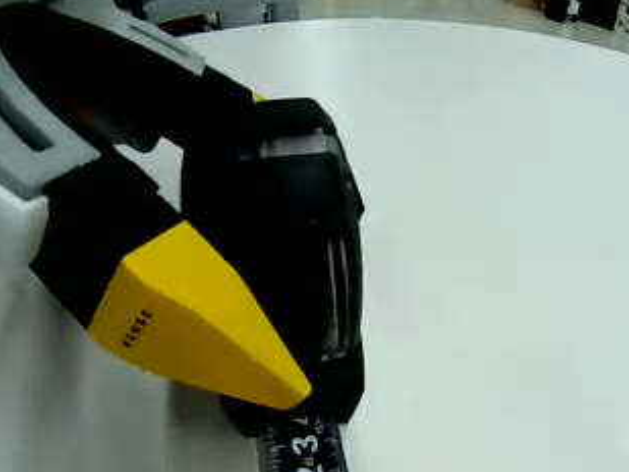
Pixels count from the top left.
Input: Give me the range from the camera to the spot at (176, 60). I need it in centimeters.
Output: ~14.1 centimeters
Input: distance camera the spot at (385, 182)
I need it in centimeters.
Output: ~22.7 centimeters
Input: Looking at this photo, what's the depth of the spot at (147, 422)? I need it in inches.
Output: ~5.3 inches
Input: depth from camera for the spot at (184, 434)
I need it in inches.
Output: ~5.2 inches
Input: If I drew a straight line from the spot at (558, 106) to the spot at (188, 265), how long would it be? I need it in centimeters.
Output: ~34.3 centimeters
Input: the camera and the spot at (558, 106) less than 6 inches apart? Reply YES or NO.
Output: NO
